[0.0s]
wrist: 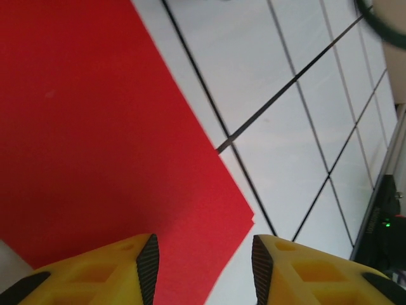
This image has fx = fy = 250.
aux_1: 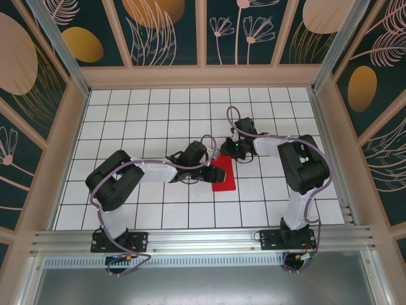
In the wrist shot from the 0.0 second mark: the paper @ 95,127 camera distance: 10.1 cm
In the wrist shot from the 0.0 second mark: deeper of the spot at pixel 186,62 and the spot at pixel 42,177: The spot at pixel 186,62
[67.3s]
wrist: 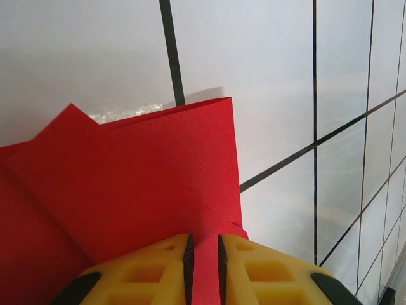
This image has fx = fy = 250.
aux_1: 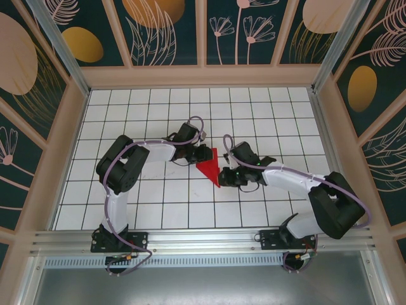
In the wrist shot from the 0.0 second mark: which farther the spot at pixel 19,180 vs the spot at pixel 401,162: The spot at pixel 401,162
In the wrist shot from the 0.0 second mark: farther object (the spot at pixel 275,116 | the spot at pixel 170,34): The spot at pixel 275,116
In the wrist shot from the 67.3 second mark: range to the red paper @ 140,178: 7.7 cm
